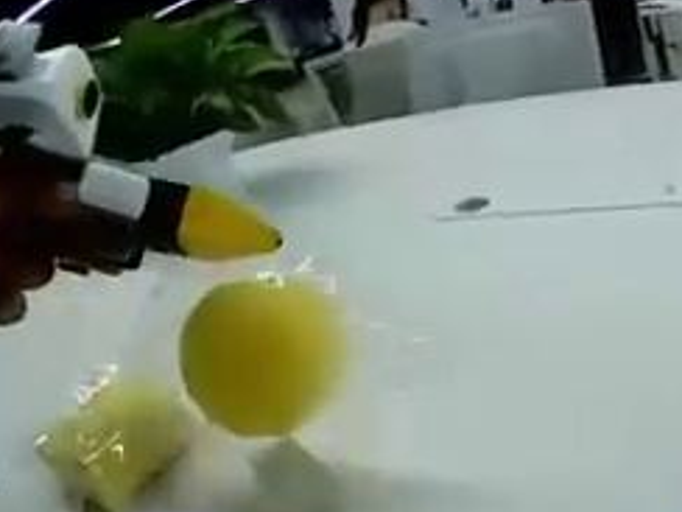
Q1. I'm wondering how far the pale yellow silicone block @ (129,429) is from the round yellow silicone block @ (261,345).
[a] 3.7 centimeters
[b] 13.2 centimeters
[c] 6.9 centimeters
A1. [b]

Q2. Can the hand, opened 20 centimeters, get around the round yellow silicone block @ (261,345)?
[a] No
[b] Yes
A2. [b]

